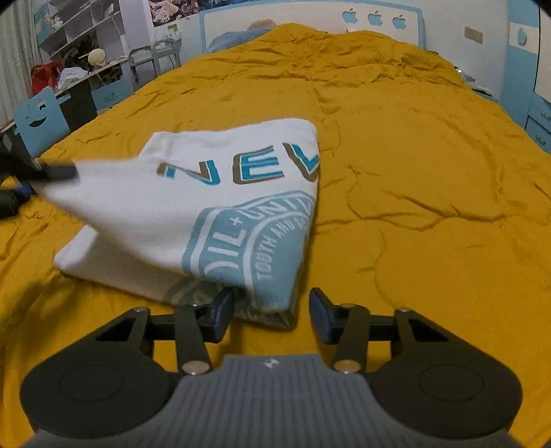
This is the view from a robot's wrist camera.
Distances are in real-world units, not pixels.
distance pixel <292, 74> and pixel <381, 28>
approx. 104.7 centimeters
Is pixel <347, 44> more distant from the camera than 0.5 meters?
yes
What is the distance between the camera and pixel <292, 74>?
approx. 83.3 centimeters
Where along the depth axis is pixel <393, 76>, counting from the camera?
approx. 74.7 centimeters
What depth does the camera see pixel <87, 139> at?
approx. 55.1 centimeters
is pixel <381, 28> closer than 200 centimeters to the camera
yes
